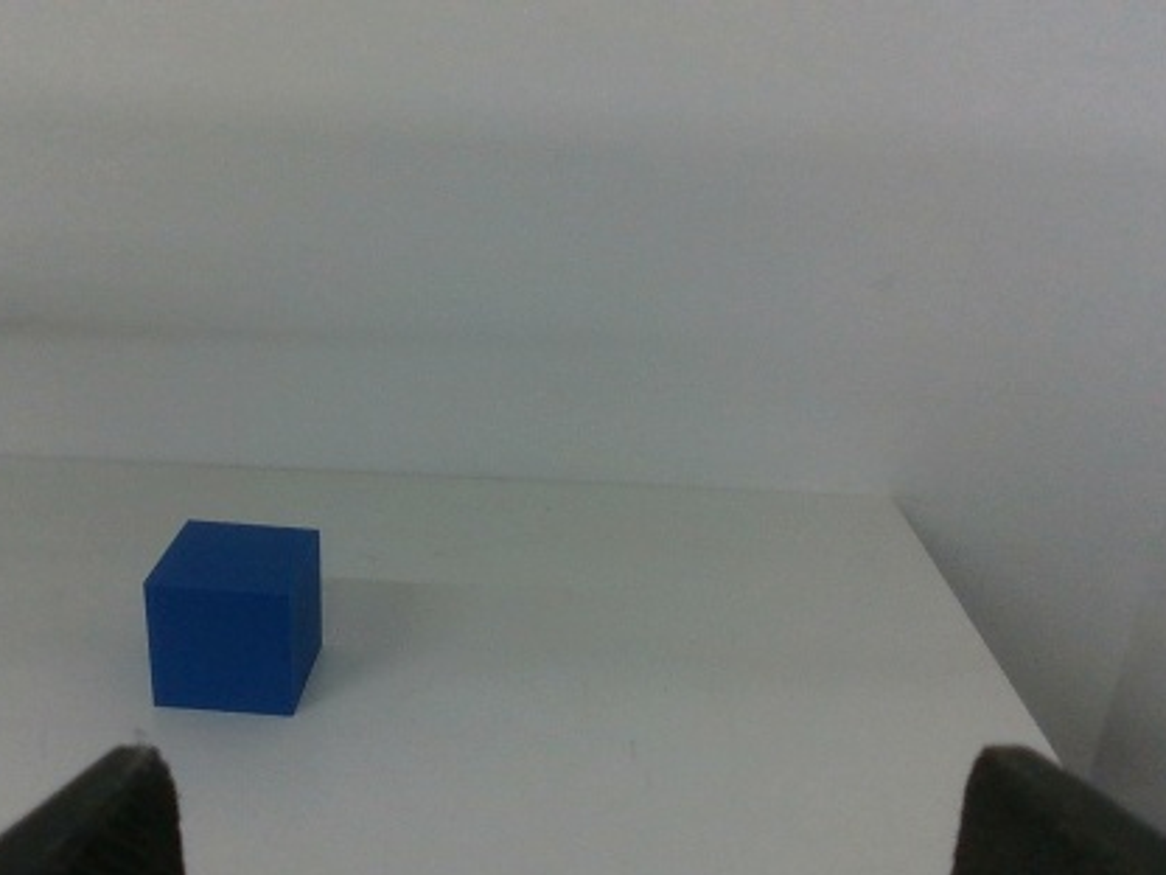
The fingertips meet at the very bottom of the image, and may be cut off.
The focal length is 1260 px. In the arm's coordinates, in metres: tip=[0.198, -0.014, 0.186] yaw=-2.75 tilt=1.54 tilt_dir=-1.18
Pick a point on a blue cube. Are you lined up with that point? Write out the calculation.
Blue cube: pixel (234, 618)
Spot straight below the gripper: below the picture
Offset right in the picture ~ -0.093 m
Offset up in the picture ~ 0.291 m
Picture right, in the arm's axes = (cos(yaw), sin(yaw)) = (cos(-2.75), sin(-2.75)) = (-0.924, -0.382)
Picture up, in the arm's axes = (-sin(yaw), cos(yaw)) = (0.382, -0.924)
Move = offset right * picture right + offset up * picture up = -0.093 * (-0.924, -0.382) + 0.291 * (0.382, -0.924) = (0.197, -0.233) m
New position = tip + move = (0.198, -0.014) + (0.197, -0.233) = (0.395, -0.247) m
Length of the move = sqrt(0.197**2 + (-0.233)**2) = 0.305 m
Lined up (within 0.02 m)? 0.305 >= 0.02, so no
